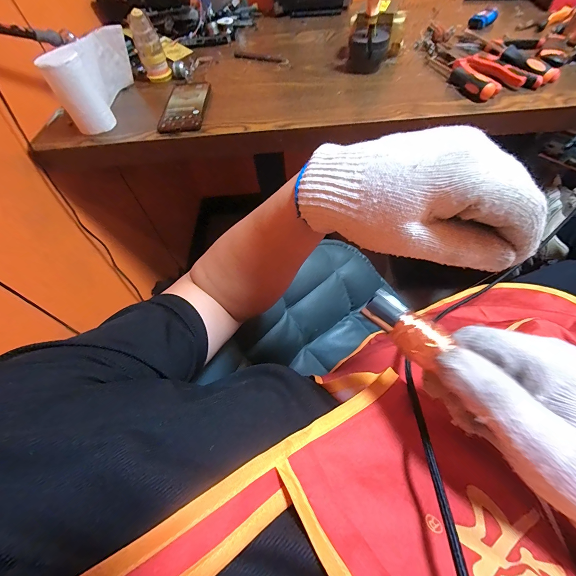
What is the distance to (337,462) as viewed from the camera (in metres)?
0.190

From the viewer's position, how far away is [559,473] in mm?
143

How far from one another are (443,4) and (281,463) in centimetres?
103.9

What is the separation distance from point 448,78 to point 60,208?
77.5 cm

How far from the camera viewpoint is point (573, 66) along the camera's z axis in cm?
50.5

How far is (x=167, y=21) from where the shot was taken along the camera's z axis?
2.281 ft

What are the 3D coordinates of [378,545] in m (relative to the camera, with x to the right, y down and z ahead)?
(0.050, 0.143, 0.160)

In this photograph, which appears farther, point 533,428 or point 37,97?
point 37,97

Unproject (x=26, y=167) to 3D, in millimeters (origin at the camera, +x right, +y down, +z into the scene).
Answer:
(-452, -208, 497)

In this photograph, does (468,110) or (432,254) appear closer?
(432,254)

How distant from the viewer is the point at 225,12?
0.721 metres

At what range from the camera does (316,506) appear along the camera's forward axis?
0.166 m

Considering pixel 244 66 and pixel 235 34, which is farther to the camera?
pixel 235 34

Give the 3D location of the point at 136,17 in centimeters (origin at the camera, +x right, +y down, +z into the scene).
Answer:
(-27.2, -48.8, 51.8)

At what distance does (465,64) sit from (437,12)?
1.116ft

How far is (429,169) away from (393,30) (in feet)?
1.864

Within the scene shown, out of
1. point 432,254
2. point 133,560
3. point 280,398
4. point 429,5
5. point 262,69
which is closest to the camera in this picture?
point 133,560

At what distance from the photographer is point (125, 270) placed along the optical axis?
788mm

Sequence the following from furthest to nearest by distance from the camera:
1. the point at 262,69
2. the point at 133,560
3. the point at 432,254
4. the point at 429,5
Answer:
the point at 429,5, the point at 262,69, the point at 432,254, the point at 133,560

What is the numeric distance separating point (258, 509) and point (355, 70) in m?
0.683

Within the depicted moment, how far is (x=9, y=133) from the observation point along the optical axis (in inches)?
17.46

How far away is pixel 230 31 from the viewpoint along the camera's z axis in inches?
27.74
